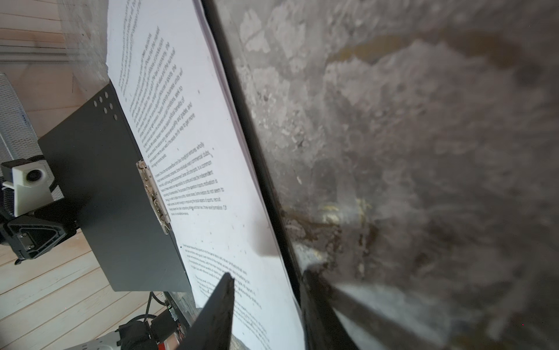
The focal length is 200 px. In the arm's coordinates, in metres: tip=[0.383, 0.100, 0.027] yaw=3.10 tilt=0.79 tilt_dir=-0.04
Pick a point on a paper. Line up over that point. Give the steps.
Paper: pixel (166, 69)
Where the gripper would land: (281, 267)
Offset right in the picture ≈ -0.086 m
Offset up in the picture ≈ 0.087 m
Picture right, in the arm's axes = (cos(yaw), sin(yaw)) = (cos(3.10), sin(3.10)) = (-0.999, 0.042)
Picture up, in the arm's axes = (-sin(yaw), cos(yaw)) = (-0.042, -0.999)
Move = offset right × picture right + offset up × picture up = -0.086 × (-0.999, 0.042) + 0.087 × (-0.042, -0.999) = (0.082, -0.091) m
New position = tip + move = (0.383, 0.100) + (0.082, -0.091) = (0.465, 0.009) m
Length of the move = √(0.082² + (-0.091)²) = 0.122 m
Lined up before the move (within 0.02 m)? 0.122 ≥ 0.02, so no
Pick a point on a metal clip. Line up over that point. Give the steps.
Metal clip: pixel (156, 201)
Where the gripper would land: (281, 267)
Offset right in the picture ≈ -0.192 m
Offset up in the picture ≈ -0.050 m, after correcting for the viewing angle (in raw pixels, the point is above the landing spot)
Picture right, in the arm's axes = (cos(yaw), sin(yaw)) = (cos(3.10), sin(3.10)) = (-0.999, 0.042)
Picture up, in the arm's axes = (-sin(yaw), cos(yaw)) = (-0.042, -0.999)
Move = offset right × picture right + offset up × picture up = -0.192 × (-0.999, 0.042) + (-0.050) × (-0.042, -0.999) = (0.194, 0.042) m
New position = tip + move = (0.383, 0.100) + (0.194, 0.042) = (0.577, 0.142) m
Length of the move = √(0.194² + 0.042²) = 0.198 m
Lined up before the move (within 0.02 m)? 0.198 ≥ 0.02, so no
